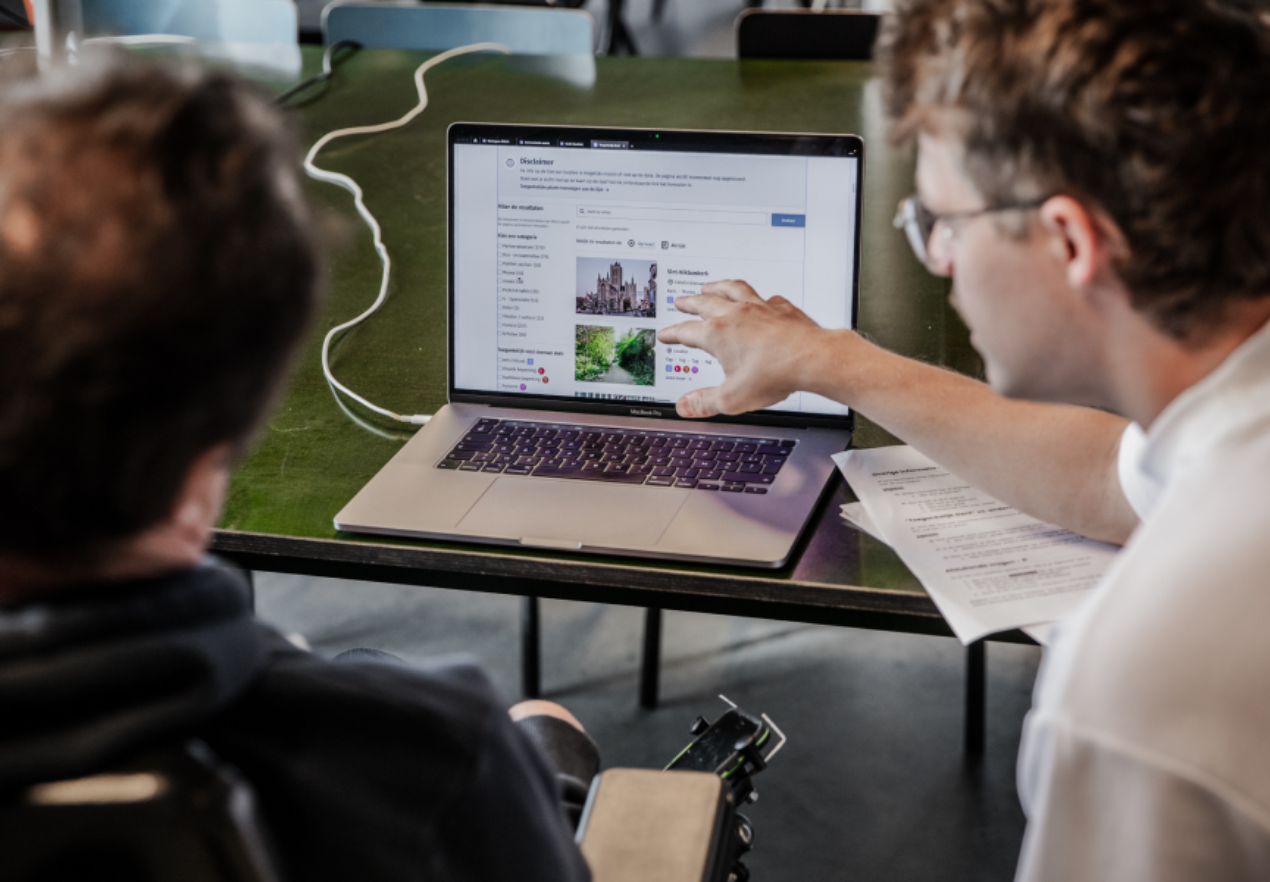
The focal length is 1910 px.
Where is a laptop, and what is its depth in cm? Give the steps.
Location: (600, 349)
Endpoints: (485, 543), (772, 137)
Size in the image = √((772 - 485)² + (543 - 137)²) = 497 px
Physical size ≈ 42.4 cm
Depth = focal length · physical size / size in the image = 1910 · 42.4 / 497 = 162.9 cm
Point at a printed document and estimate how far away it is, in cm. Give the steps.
Location: (969, 544)
Endpoints: (834, 459), (1078, 603)
Size in the image = √((1078 - 834)² + (603 - 459)²) = 283 px
Physical size ≈ 21.6 cm
Depth = focal length · physical size / size in the image = 1910 · 21.6 / 283 = 145.8 cm
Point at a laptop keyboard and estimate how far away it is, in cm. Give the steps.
Location: (619, 454)
Endpoints: (454, 446), (784, 463)
Size in the image = √((784 - 454)² + (463 - 446)²) = 330 px
Physical size ≈ 27.4 cm
Depth = focal length · physical size / size in the image = 1910 · 27.4 / 330 = 158.6 cm
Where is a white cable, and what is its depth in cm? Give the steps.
Location: (369, 216)
Endpoints: (346, 393), (422, 63)
Size in the image = √((422 - 346)² + (393 - 63)²) = 339 px
Physical size ≈ 38.9 cm
Depth = focal length · physical size / size in the image = 1910 · 38.9 / 339 = 219.2 cm
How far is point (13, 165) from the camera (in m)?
0.932
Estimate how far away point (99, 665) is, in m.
0.953
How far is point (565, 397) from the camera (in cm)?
166.5
